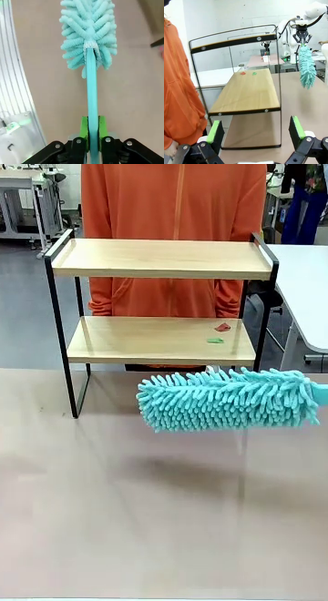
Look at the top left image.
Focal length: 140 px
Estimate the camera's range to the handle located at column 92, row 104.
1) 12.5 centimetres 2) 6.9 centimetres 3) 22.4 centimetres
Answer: 1
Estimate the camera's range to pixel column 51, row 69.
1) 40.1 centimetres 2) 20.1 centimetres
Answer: 1
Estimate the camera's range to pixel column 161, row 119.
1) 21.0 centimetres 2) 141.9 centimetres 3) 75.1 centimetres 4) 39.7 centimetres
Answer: 4
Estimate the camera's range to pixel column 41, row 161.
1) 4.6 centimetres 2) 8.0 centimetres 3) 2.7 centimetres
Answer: 2
